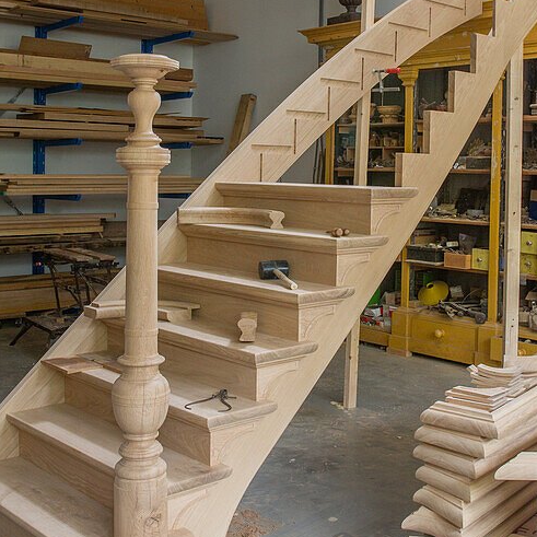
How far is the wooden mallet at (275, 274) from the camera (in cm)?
321.3
